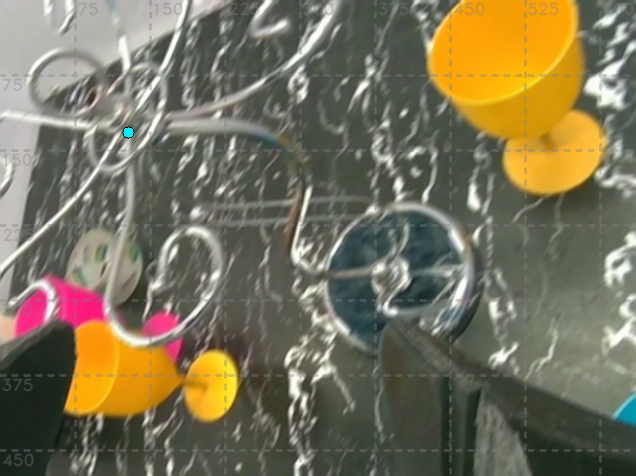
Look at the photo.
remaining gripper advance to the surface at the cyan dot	0.138 m
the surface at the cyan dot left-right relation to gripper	Left
